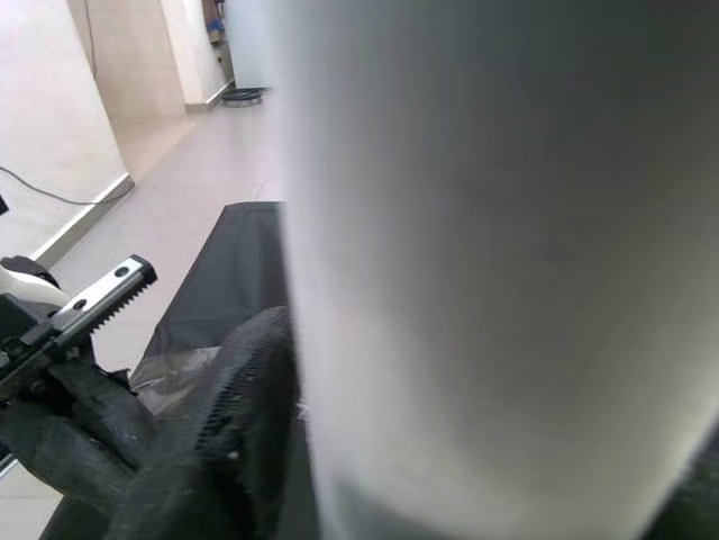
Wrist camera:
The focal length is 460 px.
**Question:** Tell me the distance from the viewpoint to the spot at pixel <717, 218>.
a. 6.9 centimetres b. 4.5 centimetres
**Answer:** b

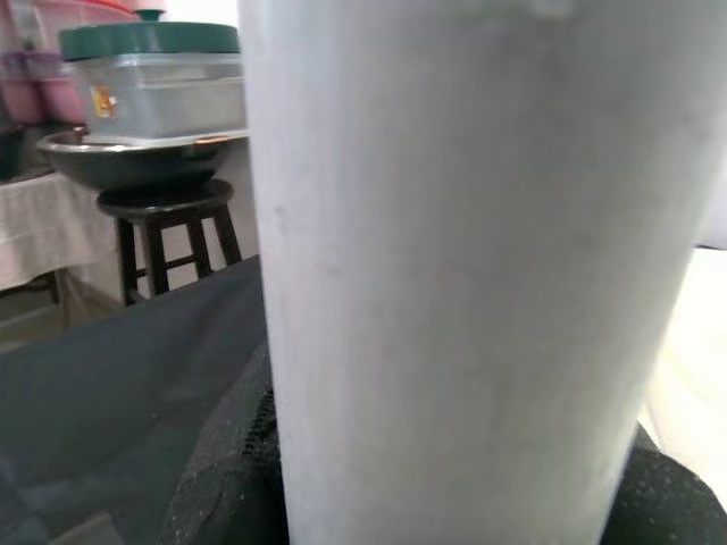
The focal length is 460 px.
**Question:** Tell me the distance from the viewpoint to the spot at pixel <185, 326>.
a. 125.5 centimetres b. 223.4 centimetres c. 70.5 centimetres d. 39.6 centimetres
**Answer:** d

